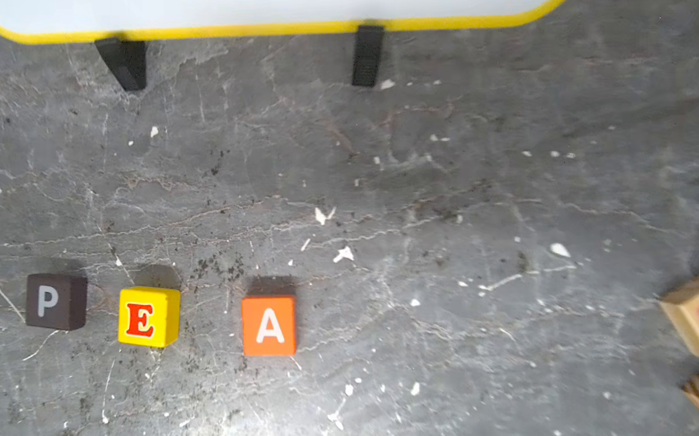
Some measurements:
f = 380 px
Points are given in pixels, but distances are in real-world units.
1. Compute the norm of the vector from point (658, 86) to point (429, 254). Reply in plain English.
approx 13.4 cm
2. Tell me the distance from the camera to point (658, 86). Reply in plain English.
The camera is 22.5 cm from point (658, 86).
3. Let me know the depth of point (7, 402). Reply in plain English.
It's roughly 20.4 cm from the lens.
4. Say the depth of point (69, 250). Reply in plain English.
I'd estimate 21.2 cm.
